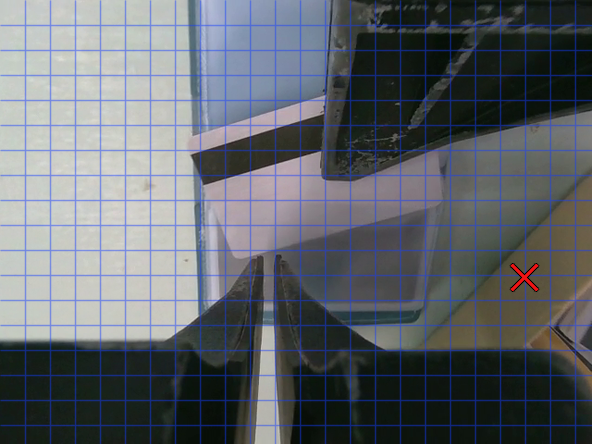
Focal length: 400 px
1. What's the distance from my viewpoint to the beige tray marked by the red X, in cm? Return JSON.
{"estimate_cm": 16.3}
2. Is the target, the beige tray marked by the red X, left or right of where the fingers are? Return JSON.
{"estimate": "right"}
